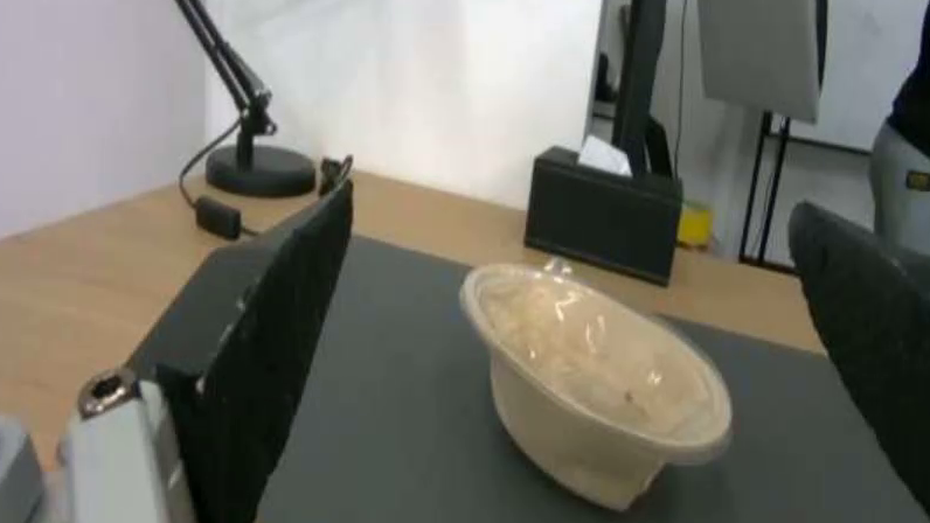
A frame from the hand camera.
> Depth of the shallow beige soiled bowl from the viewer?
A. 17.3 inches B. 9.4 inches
A.
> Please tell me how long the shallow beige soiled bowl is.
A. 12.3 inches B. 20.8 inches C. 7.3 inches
C.
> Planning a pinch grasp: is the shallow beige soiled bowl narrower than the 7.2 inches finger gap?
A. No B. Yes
B.
